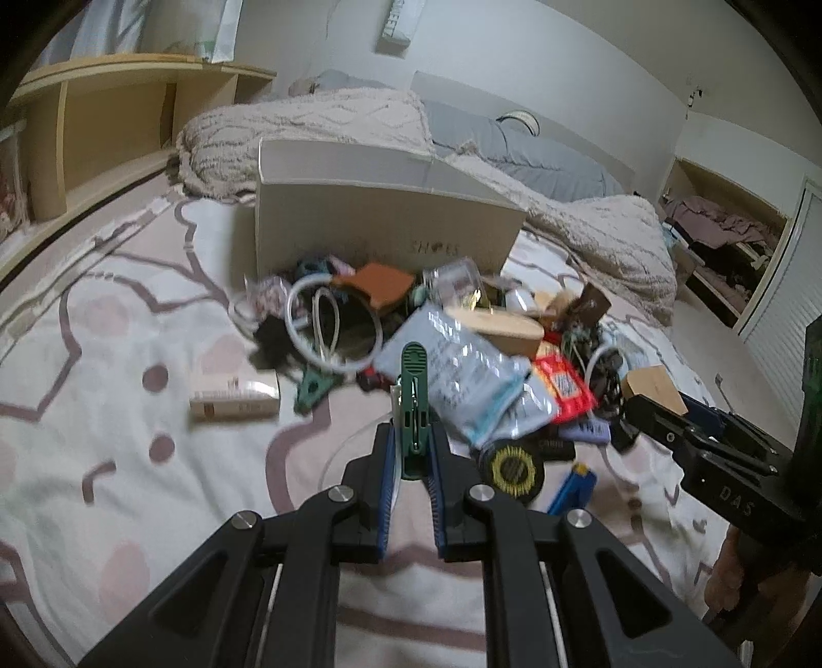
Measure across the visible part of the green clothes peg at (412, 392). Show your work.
True span ≈ 5.4 cm
Opposite edges: (412, 342), (412, 480)
Span in pixels = 480 − 342 = 138 px
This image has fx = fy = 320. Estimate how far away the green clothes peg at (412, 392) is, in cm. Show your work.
Depth = focal length × true span / span in pixels = 320 × 5.4 / 138 = 12.5 cm
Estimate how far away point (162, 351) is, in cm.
17.9
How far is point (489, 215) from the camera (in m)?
0.320
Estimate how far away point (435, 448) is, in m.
0.099
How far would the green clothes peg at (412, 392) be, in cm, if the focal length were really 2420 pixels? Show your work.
Depth = focal length × true span / span in pixels = 2420 × 5.4 / 138 = 94.7 cm
